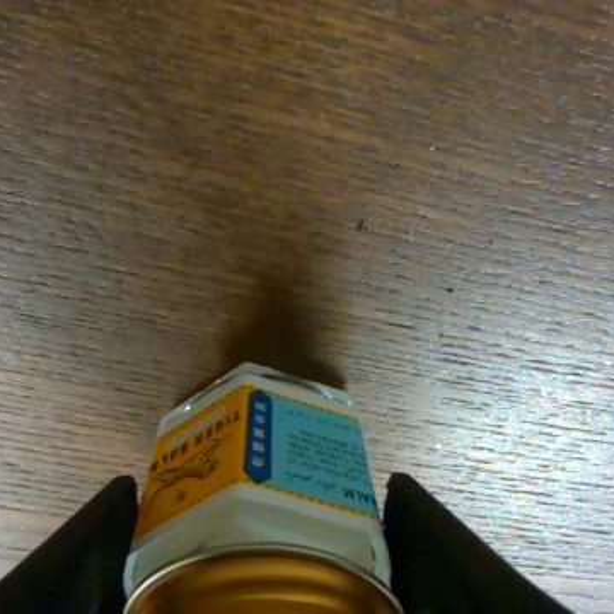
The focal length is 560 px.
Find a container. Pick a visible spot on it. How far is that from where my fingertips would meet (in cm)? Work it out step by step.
Where the fingertips would meet: at (261, 504), depth ~ 9.5 cm
Container: at (260, 536), depth ~ 7.0 cm
Ahead = object depth - fingertip depth = 7.0 - 9.5 = -2.5 cm
Right of the fingertips ~ 0.0 cm
Down from the fingertips ~ -0.5 cm
Distance = sqrt(ahead**2 + right**2 + down**2) = sqrt((-2.5)**2 + 0.0**2 + (-0.5)**2) = 2.5 cm
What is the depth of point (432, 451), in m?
0.12
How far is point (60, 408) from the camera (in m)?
0.12
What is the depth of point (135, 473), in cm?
12.8
